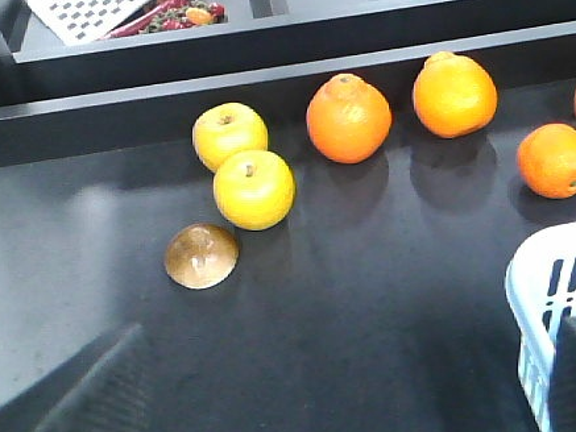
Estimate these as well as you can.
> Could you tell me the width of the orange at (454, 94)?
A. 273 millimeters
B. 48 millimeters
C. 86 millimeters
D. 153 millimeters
C
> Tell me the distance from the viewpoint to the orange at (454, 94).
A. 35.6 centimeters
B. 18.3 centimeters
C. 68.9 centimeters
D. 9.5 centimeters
C
